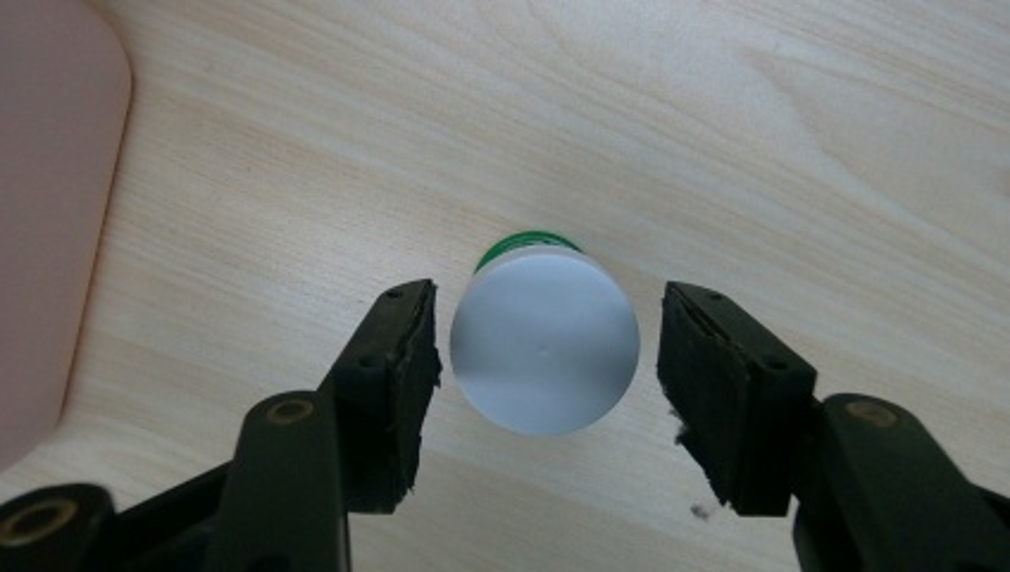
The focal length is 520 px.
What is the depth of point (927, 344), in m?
0.16
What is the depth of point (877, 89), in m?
0.15
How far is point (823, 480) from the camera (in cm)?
6.4
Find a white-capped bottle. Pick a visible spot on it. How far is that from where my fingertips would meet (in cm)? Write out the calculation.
Where the fingertips would meet: at (545, 315), depth ≈ 11.2 cm
White-capped bottle: at (544, 342), depth ≈ 8.9 cm
Forward = object depth − fingertip depth = 8.9 − 11.2 = -2.3 cm
Right of the fingertips ≈ -0.2 cm
Down from the fingertips ≈ 0.3 cm
Straight-line distance = √(forward² + right² + down²) = √((-2.3)² + (-0.2)² + 0.3²) = 2.3 cm
